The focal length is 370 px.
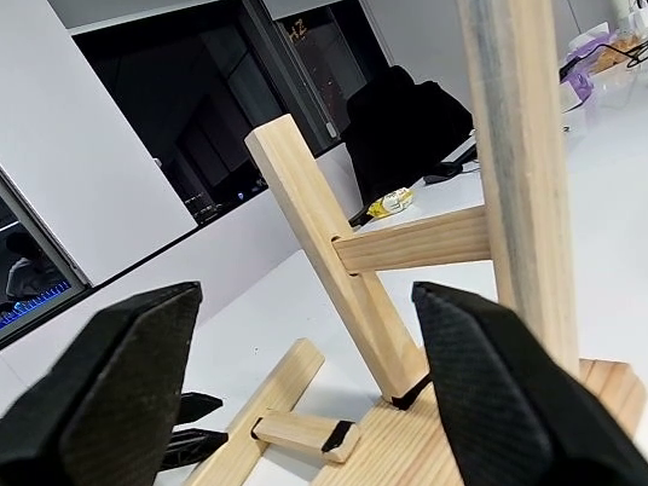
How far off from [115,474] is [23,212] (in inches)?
63.58

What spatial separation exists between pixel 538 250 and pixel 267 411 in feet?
0.901

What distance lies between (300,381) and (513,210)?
29.4 centimetres

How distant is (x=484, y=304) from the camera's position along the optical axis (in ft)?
0.253

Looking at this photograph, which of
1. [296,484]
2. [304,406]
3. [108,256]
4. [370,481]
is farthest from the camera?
[108,256]

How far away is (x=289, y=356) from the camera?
0.383 metres

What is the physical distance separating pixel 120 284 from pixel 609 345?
1.426 metres

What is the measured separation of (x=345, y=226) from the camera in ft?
0.882

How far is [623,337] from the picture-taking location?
0.240 m

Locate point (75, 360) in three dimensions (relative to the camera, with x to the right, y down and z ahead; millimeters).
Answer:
(-43, 20, 61)

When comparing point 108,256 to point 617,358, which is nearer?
point 617,358

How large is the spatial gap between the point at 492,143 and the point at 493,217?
0.098ft

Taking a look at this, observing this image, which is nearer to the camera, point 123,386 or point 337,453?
point 123,386

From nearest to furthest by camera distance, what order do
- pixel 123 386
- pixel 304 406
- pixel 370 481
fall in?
pixel 123 386
pixel 370 481
pixel 304 406

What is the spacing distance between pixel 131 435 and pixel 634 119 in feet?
2.567

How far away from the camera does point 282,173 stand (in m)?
0.256

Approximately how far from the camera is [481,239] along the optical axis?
0.573 ft

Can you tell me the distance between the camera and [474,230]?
0.177m

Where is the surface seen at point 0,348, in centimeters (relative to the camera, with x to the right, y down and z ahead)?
(-103.2, 33.7, 112.3)

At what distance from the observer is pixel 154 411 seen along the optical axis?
0.241 feet

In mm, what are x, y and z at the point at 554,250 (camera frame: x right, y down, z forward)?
(95, 4, 153)

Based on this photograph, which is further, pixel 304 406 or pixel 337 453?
pixel 304 406

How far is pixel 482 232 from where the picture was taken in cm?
17.4
